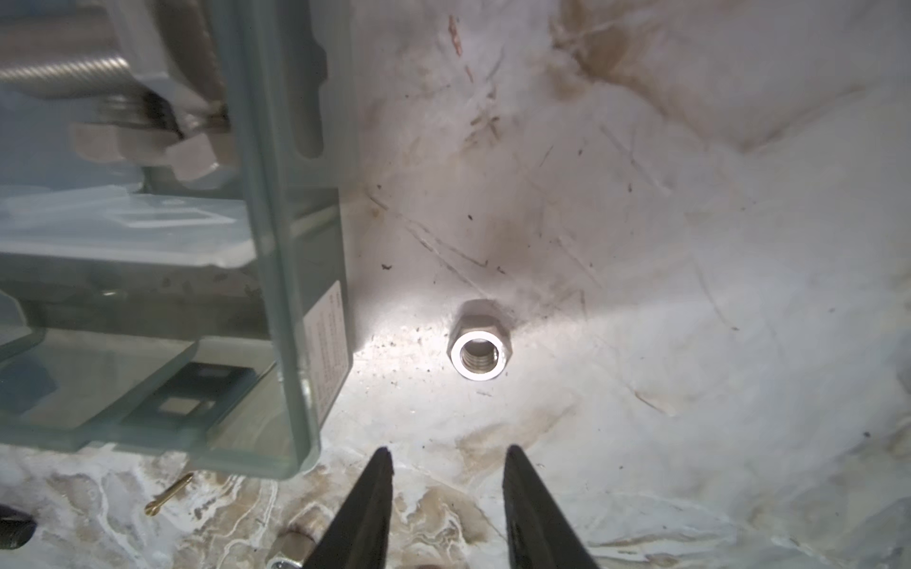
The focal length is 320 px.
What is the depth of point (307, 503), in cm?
17.3
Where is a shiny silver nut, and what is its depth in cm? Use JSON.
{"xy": [478, 342], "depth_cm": 12.5}
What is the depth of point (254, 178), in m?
0.062
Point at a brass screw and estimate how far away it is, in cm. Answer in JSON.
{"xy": [153, 506], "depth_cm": 18.1}
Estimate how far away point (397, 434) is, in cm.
14.9
